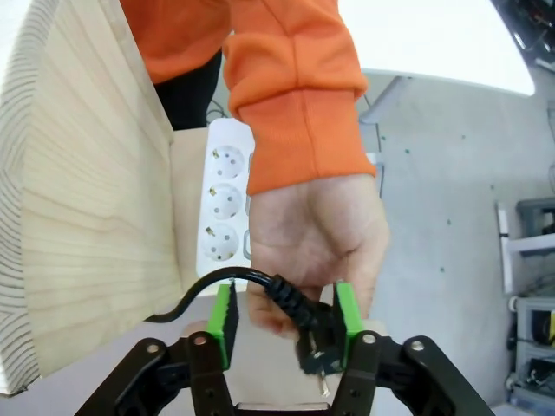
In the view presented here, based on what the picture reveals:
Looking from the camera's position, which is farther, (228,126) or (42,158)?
(228,126)

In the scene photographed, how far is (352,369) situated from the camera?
85 mm

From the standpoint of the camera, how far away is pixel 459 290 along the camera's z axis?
54.32 inches

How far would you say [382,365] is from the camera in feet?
0.318

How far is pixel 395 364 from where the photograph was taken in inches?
3.73

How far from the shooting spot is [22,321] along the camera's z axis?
0.225 ft

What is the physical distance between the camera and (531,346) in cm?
117.5

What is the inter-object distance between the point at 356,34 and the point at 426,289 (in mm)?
1241

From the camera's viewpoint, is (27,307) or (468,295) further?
(468,295)

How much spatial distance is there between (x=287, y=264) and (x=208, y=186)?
153mm

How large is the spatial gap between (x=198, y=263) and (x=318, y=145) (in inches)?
7.07

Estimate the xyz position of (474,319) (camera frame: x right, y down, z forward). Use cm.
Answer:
(103.7, 55.1, 136.6)

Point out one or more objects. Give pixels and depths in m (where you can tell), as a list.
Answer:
- power strip [224,204]: 0.316 m
- cable [282,295]

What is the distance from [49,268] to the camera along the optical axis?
92 mm

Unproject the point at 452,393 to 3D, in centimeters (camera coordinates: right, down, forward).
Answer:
(5.1, 5.2, 7.2)

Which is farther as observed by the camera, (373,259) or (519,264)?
(519,264)

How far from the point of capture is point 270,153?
193 millimetres

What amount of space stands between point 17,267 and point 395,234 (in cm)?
145.7
